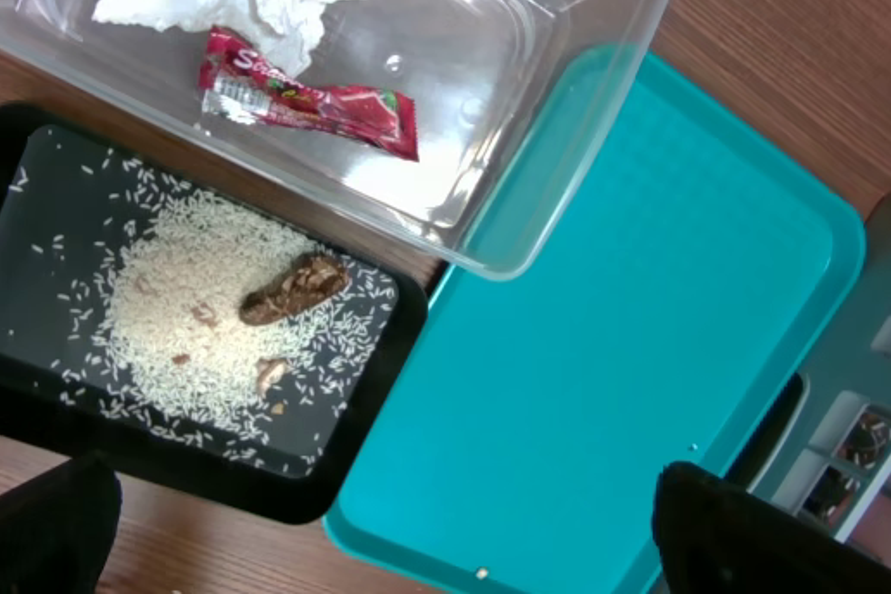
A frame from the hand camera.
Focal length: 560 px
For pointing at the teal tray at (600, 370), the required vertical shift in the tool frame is down.
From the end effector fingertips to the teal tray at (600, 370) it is 37.8cm.
